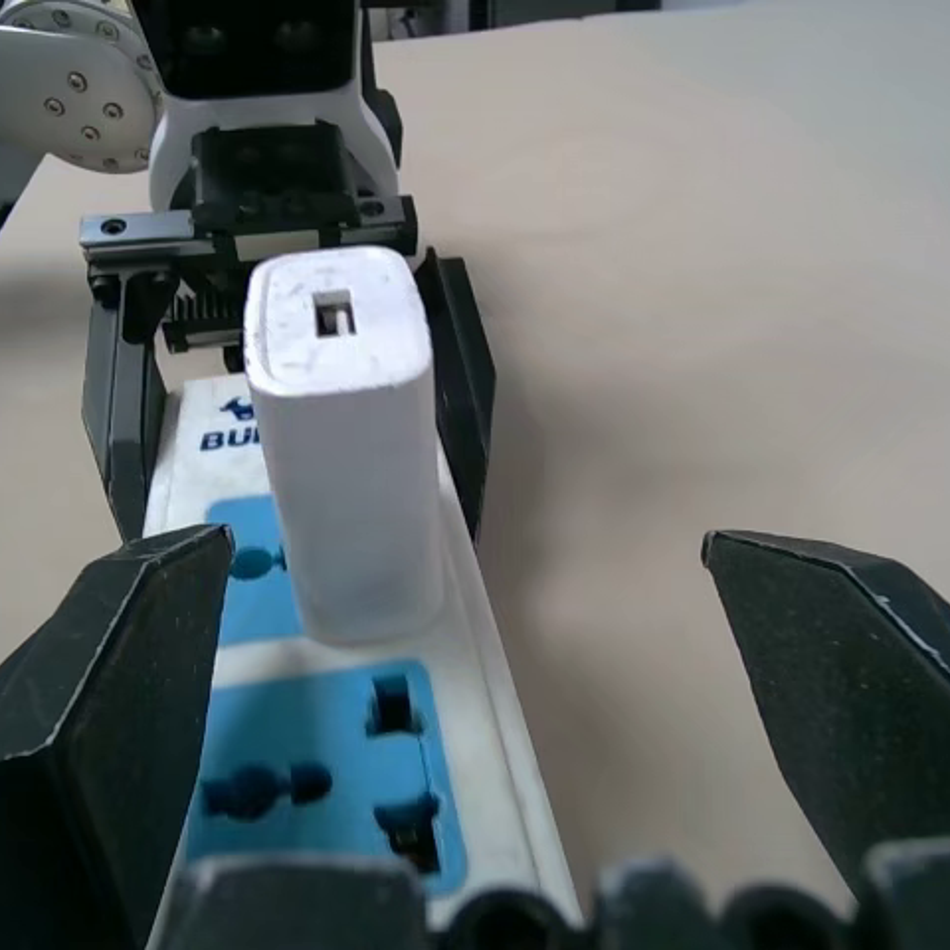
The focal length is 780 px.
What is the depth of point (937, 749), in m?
0.06
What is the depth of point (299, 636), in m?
0.11
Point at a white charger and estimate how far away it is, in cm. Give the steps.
Pixel: (335, 317)
Opposite edges: (328, 249), (364, 639)
Size in the image = √((364 − 328)² + (639 − 249)²) = 392 px
Physical size ≈ 5.8 cm
Distance from the camera = focal length × physical size ÷ size in the image = 780 × 5.8 ÷ 392 = 11.5 cm
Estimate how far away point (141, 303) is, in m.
0.17
